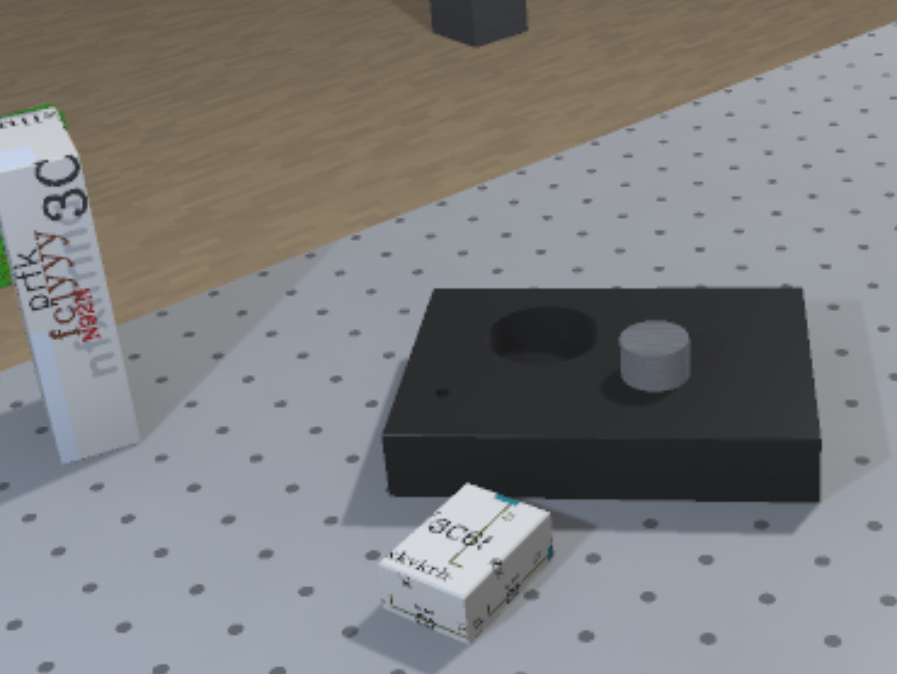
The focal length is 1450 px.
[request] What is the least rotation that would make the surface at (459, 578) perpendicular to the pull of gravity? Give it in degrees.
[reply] 1
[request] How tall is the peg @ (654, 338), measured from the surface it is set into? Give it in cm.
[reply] 1.6
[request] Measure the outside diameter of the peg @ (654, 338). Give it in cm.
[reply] 2.7
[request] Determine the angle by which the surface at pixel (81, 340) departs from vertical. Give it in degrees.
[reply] 0
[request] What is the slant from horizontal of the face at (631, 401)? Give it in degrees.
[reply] 1
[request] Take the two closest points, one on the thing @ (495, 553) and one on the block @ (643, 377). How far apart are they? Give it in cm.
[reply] 1.8
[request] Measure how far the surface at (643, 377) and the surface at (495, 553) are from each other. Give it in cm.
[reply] 10.2
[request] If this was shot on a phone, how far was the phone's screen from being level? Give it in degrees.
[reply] 60
